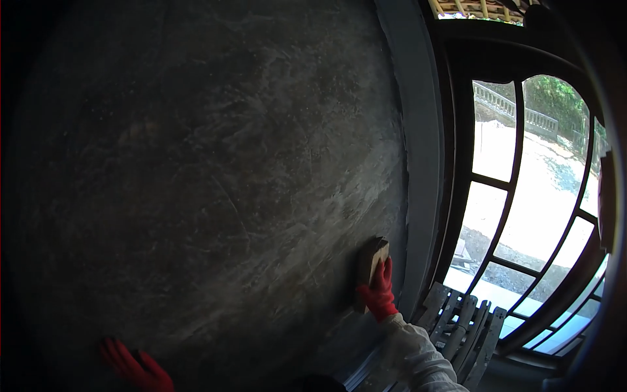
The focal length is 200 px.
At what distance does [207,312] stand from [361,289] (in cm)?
37.7

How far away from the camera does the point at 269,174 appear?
27.2 cm

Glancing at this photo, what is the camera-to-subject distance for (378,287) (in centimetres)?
47.1

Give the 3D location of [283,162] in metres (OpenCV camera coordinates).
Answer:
(-0.035, -0.056, 0.281)

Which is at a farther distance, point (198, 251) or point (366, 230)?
point (366, 230)

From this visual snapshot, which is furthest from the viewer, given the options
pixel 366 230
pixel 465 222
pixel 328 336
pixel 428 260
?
pixel 465 222

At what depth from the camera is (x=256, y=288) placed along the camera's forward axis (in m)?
0.303

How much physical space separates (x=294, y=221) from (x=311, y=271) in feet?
0.412

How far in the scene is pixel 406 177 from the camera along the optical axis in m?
0.586

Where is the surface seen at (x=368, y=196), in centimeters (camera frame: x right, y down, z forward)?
(14.1, -1.4, 45.4)

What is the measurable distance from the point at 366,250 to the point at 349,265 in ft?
0.253

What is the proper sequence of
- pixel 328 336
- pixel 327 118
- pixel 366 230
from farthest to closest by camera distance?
pixel 328 336
pixel 366 230
pixel 327 118

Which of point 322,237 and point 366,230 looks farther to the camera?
point 366,230

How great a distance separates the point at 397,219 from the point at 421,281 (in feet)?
1.728

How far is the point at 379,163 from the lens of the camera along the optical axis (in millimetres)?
453

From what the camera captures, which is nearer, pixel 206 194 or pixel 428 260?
pixel 206 194

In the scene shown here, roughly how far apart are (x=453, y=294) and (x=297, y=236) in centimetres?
72.9

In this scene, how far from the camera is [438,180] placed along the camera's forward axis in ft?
1.793

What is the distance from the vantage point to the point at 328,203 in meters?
0.364

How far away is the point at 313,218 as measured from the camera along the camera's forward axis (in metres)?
0.349

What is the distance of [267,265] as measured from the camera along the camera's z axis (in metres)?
0.308

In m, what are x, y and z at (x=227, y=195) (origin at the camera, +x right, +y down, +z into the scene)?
(-0.101, -0.008, 0.238)

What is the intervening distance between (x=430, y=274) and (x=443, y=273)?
3.39 inches
